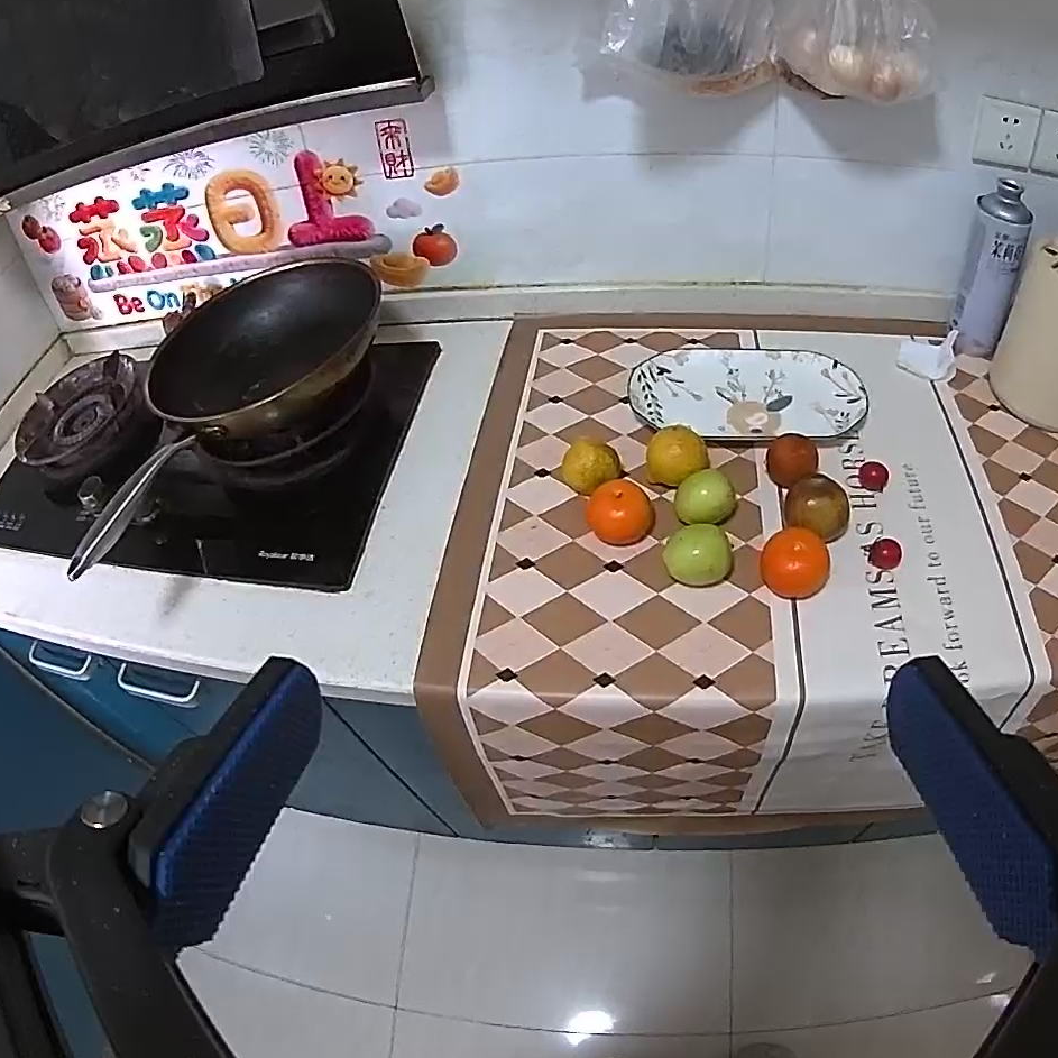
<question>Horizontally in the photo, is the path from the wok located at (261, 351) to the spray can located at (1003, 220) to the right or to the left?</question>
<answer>Right</answer>
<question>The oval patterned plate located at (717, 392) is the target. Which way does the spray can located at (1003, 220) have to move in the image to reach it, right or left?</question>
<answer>Left</answer>
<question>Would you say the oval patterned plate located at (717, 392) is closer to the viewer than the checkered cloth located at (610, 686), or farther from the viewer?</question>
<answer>Farther</answer>
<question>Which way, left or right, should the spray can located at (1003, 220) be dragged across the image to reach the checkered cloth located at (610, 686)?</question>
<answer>Left</answer>
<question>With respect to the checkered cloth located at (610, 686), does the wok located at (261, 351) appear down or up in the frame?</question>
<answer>Up</answer>
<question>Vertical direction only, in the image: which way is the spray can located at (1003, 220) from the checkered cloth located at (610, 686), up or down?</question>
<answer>Up</answer>
